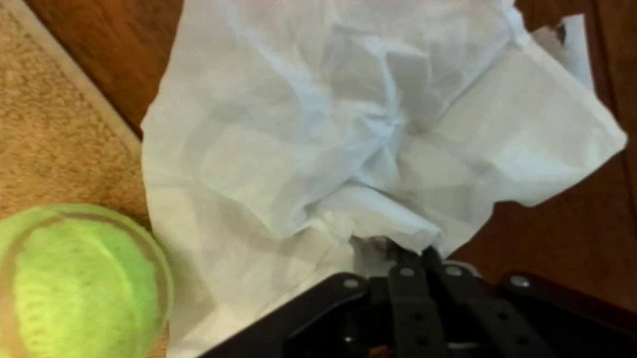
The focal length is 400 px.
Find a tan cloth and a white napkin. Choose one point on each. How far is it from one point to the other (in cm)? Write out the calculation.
Tan cloth: at (60, 146), depth: about 14.6 cm
White napkin: at (354, 117), depth: about 13.0 cm
Gap in the image plane: about 10.5 cm
Depth gap = 14.6 - 13.0 = 1.6 cm
Distance = sqrt(gap in the image plane^2 + depth gap^2) = sqrt(10.5^2 + 1.6^2) = 10.6 cm
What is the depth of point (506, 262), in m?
0.17
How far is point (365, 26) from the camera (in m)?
0.12
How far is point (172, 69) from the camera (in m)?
0.13
